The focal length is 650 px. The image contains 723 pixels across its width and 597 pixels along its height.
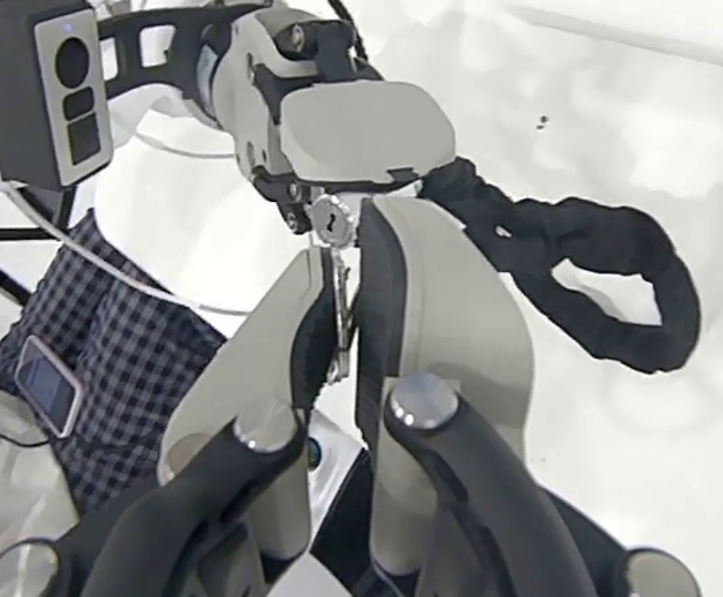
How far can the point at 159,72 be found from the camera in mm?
306

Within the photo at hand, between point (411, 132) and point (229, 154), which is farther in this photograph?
point (229, 154)

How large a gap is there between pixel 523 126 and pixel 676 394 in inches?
7.90

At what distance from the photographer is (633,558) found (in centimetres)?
7.4

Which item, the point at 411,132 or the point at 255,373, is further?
the point at 411,132

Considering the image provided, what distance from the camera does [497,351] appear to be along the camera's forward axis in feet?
0.336

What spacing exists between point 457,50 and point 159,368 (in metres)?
0.522

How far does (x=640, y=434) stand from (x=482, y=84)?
260mm

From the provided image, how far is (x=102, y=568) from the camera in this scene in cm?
7.0

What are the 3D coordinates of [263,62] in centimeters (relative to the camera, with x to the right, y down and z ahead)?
(-4.1, -9.4, 25.4)

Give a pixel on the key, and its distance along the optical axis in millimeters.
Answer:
(334, 295), 120 millimeters

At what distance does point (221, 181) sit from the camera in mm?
612

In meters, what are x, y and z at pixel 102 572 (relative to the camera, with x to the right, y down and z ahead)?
(-0.027, 0.029, 0.069)

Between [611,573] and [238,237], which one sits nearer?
[611,573]

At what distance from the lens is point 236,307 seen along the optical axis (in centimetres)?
61.7

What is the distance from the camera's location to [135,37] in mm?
286

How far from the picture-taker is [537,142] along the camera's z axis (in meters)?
0.432
